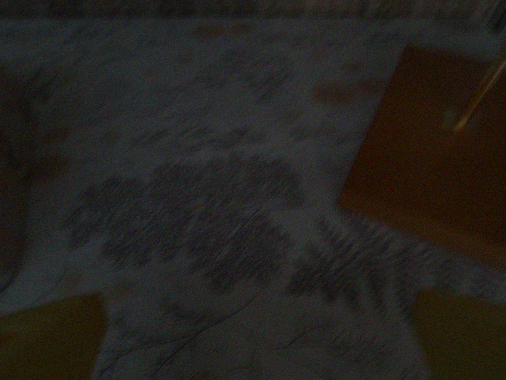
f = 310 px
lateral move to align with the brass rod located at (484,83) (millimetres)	right: 153
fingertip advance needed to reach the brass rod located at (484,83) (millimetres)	144
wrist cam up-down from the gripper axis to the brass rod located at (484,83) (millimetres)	up: 50
